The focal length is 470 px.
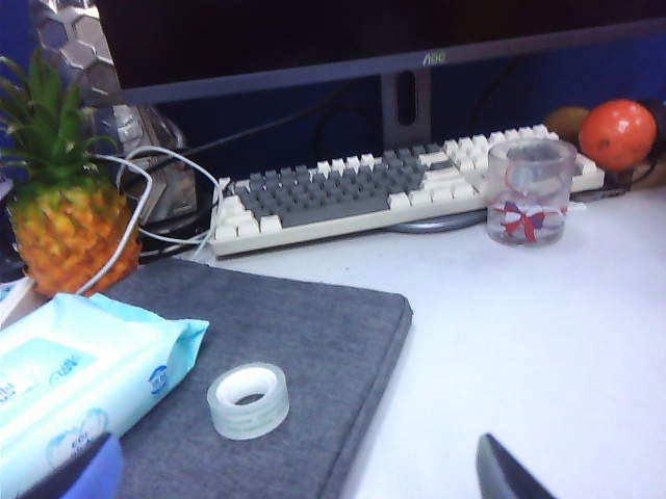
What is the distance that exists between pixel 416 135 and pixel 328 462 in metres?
0.465

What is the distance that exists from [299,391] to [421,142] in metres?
0.423

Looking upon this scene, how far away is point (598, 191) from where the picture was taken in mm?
545

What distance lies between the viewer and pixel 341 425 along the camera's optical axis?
0.892 feet

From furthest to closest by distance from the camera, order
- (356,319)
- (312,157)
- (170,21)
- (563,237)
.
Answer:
(312,157), (563,237), (170,21), (356,319)

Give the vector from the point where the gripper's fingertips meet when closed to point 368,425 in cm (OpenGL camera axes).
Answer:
(2.6, -6.9, -19.5)

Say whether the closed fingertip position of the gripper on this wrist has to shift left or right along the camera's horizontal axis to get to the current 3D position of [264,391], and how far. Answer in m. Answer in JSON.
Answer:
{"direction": "left", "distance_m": 0.038}

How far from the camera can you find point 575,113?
1.973ft

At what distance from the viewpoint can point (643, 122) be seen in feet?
1.683

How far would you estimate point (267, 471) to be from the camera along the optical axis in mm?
249

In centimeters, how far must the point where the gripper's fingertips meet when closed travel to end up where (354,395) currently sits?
20.2

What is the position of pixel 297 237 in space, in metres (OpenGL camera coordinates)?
(-0.048, 0.014, -0.508)

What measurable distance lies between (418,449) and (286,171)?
39.9 centimetres

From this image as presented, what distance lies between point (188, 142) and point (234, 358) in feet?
1.223

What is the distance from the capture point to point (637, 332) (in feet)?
1.138

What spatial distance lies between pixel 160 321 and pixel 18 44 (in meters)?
0.424

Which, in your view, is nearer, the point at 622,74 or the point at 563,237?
the point at 563,237

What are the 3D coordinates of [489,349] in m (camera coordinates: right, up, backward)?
(0.108, -0.073, -0.347)

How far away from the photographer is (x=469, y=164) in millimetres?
557

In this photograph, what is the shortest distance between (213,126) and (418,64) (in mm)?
272

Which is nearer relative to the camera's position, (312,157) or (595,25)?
(595,25)

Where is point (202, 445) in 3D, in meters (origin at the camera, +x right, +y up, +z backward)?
(-0.079, -0.110, -0.268)

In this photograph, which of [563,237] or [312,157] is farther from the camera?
[312,157]

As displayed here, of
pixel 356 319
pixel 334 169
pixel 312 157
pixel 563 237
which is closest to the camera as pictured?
pixel 356 319

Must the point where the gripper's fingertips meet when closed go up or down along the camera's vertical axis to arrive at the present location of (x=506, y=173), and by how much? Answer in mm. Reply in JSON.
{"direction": "up", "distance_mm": 112}

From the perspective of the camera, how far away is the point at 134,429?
283 mm

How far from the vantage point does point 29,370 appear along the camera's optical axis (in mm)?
278
